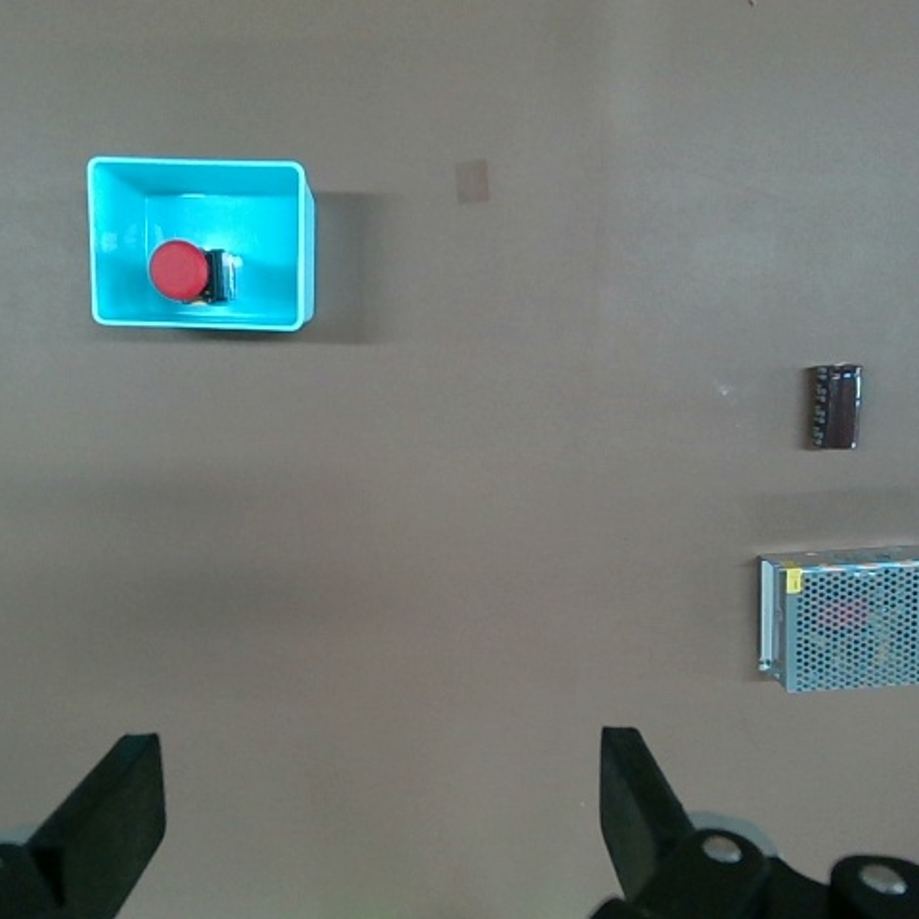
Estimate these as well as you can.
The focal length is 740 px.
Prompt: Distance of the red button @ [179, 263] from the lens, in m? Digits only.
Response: 0.483

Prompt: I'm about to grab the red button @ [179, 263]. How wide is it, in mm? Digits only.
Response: 37

